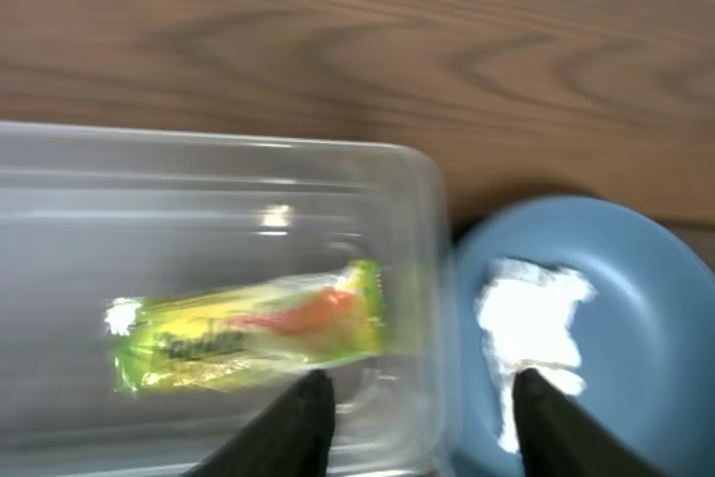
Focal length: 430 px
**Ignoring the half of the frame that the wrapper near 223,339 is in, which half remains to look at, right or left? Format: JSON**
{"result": "right"}

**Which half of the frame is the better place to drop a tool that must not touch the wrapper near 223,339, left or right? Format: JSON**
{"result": "right"}

